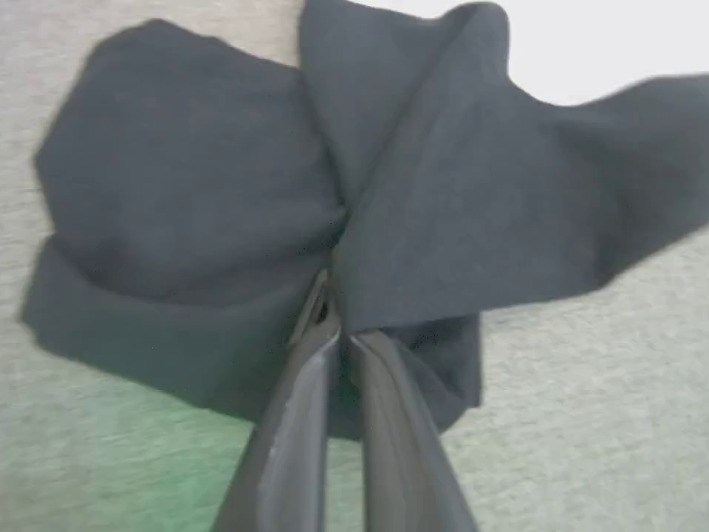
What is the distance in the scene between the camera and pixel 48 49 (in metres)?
0.13

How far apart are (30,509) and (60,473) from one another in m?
0.01

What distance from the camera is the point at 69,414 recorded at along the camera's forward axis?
102 mm

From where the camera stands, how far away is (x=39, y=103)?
12.4 cm

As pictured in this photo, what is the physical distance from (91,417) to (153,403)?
1.8 cm

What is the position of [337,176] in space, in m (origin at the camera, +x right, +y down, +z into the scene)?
(-0.007, -0.037, 0.148)

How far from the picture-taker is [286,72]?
0.15 meters

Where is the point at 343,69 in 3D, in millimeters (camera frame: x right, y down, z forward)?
(-5, -84, 152)

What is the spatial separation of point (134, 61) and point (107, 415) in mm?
134

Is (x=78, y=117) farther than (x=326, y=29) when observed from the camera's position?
No

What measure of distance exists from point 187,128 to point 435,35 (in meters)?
0.12

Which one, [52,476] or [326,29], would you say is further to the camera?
[326,29]

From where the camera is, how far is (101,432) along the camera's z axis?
0.10 m

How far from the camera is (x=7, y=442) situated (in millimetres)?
97

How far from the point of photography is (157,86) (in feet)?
0.46

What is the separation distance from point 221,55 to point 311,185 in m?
0.07

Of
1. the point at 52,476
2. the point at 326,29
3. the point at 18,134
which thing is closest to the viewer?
the point at 52,476

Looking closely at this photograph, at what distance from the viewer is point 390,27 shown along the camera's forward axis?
0.16 meters

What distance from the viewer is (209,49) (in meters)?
0.15

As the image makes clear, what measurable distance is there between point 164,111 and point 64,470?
129mm

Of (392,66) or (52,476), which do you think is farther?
(392,66)

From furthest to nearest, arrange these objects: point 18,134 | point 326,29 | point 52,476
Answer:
point 326,29 → point 18,134 → point 52,476

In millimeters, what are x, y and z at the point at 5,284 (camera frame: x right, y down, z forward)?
(-113, 6, 107)
